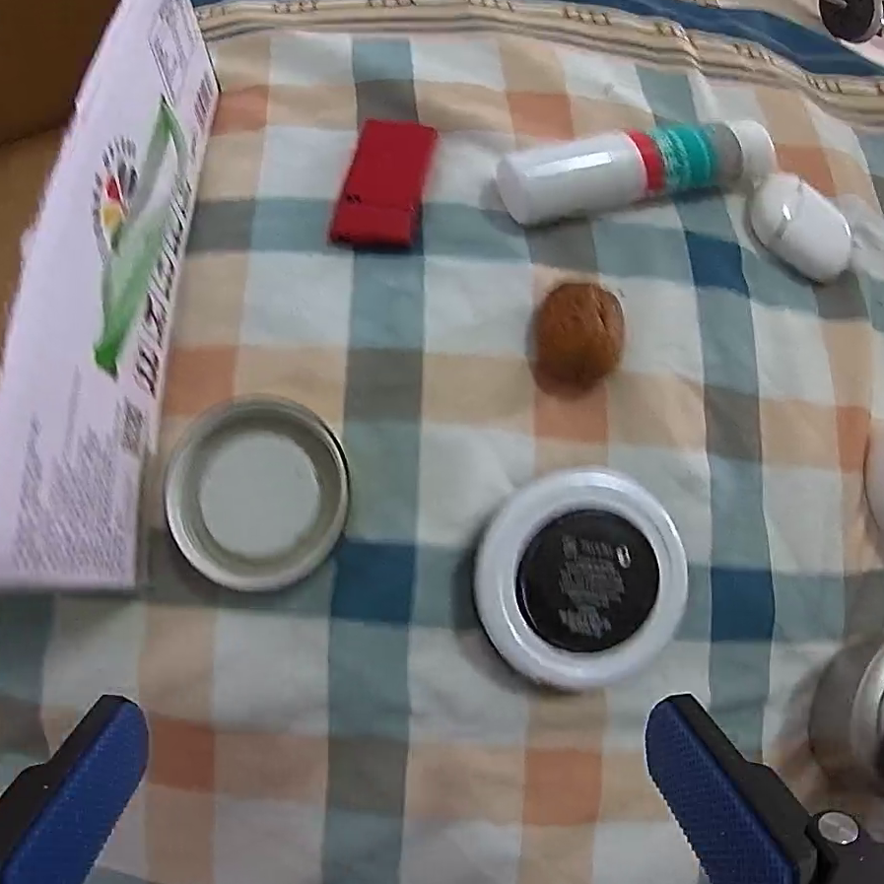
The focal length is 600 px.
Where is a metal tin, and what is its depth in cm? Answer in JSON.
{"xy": [256, 476], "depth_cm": 21.3}
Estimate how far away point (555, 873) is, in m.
0.20
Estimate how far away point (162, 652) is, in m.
0.21
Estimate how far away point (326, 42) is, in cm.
23.4
